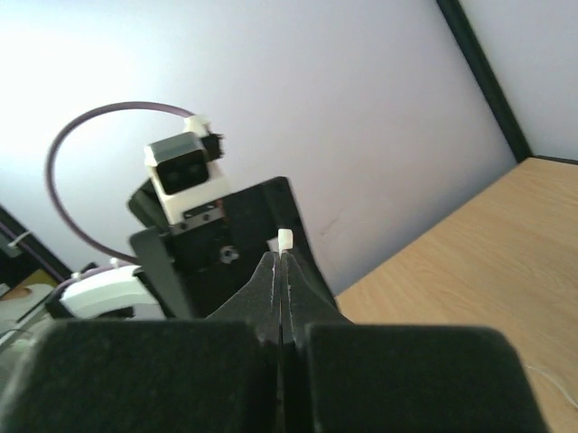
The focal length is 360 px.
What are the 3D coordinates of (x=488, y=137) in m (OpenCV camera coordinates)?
(0.482, -0.199, 0.861)

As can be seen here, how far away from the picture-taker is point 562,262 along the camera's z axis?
21.50 inches

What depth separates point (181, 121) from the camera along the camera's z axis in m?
0.752

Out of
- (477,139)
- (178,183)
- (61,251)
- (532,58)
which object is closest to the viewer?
(178,183)

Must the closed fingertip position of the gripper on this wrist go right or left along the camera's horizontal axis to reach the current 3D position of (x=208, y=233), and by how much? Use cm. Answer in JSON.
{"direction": "left", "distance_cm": 6.5}

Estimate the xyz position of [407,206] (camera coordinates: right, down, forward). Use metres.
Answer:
(0.290, -0.032, 0.881)

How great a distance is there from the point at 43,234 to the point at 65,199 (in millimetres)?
98

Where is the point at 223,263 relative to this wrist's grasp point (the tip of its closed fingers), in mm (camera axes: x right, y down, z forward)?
(-52, 20, 151)

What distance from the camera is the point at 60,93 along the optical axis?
706 millimetres

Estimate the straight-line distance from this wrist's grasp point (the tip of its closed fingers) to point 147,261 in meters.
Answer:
0.153

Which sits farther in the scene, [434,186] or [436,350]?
[434,186]

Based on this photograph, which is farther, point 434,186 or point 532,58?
point 434,186

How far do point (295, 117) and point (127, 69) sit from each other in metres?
0.357

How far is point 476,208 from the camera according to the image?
0.791 metres

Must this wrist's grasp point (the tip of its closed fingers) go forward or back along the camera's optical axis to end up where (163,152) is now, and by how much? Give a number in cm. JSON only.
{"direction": "forward", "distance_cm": 12.2}

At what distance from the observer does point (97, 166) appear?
755 mm

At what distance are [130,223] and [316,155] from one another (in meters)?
0.448

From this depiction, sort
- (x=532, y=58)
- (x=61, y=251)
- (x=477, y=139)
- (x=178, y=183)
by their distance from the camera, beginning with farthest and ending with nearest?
(x=477, y=139), (x=61, y=251), (x=532, y=58), (x=178, y=183)

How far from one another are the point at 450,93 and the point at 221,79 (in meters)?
0.521

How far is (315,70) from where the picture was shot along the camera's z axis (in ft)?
2.500

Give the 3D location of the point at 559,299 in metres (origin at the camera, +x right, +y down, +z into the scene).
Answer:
(0.383, 0.116, 0.500)

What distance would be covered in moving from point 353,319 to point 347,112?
0.458 m

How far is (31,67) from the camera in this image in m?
0.687

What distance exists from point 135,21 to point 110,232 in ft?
1.459

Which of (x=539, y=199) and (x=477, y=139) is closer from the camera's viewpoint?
(x=539, y=199)

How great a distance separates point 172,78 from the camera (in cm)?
72.7

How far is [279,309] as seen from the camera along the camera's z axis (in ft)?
0.286
